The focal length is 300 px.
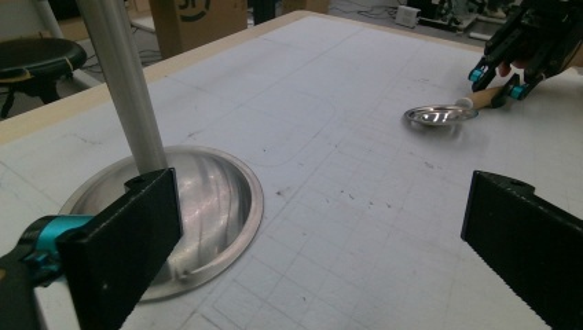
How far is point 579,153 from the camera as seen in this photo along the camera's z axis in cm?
31.2

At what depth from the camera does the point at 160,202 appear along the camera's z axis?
0.08 metres

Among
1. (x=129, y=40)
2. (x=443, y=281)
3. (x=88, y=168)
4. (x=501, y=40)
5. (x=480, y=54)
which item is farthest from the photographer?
(x=480, y=54)

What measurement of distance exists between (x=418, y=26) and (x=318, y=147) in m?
3.20

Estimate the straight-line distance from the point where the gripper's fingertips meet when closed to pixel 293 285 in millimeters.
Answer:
99

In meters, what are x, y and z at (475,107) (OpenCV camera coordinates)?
(0.226, -0.071, 0.366)

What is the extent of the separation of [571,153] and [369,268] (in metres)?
0.28

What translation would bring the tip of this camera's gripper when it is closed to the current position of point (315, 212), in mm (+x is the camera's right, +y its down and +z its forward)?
(9, 29, 118)

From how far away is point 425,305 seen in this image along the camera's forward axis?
0.591 ft

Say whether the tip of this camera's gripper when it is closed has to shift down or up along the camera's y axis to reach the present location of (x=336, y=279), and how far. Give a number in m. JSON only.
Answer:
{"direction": "down", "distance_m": 0.066}

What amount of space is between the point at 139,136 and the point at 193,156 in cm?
9.6

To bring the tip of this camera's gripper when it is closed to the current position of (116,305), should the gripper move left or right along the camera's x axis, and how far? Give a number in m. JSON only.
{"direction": "left", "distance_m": 0.046}

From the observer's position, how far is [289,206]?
0.23 meters

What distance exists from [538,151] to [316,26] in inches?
17.51

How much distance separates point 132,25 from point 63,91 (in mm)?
1283

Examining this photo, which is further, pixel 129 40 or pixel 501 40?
pixel 501 40

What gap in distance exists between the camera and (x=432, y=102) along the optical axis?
38.2 cm

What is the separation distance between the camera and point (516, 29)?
36.7 cm

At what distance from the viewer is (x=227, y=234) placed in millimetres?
210

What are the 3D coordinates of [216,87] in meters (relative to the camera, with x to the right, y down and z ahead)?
(-0.096, -0.099, 0.381)

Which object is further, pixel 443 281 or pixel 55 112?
pixel 55 112

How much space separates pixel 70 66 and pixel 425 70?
1.02 m

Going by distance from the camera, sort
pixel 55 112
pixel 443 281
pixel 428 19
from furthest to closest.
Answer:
pixel 428 19 → pixel 55 112 → pixel 443 281

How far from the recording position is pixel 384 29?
0.61m

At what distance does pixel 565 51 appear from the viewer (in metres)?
0.34

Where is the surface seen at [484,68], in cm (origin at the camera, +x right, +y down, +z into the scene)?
(24.9, -12.5, 38.3)
